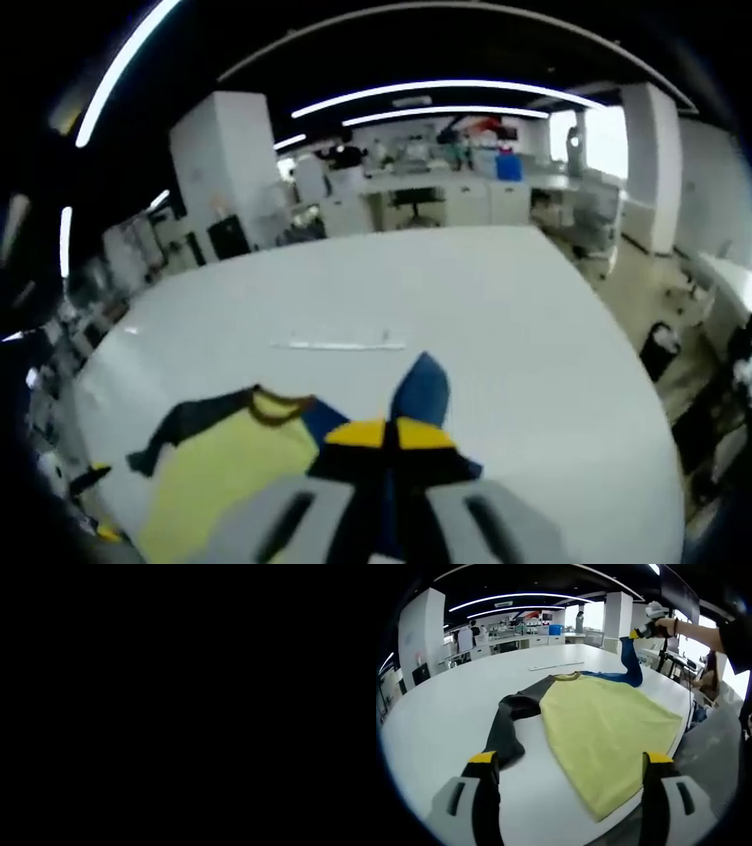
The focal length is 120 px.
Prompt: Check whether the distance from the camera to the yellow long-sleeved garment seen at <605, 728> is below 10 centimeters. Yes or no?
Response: no

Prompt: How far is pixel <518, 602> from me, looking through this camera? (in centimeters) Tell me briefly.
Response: Roughly 442.2 centimeters.

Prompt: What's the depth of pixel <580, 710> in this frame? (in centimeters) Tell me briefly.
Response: 30.5 centimeters.

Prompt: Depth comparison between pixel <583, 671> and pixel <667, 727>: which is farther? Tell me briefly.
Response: Pixel <583, 671>.

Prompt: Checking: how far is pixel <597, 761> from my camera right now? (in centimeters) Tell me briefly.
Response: The camera is 19.1 centimeters from pixel <597, 761>.

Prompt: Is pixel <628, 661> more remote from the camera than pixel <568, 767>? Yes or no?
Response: yes

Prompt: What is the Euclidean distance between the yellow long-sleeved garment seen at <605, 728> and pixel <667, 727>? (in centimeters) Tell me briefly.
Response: It comes to 18.8 centimeters.

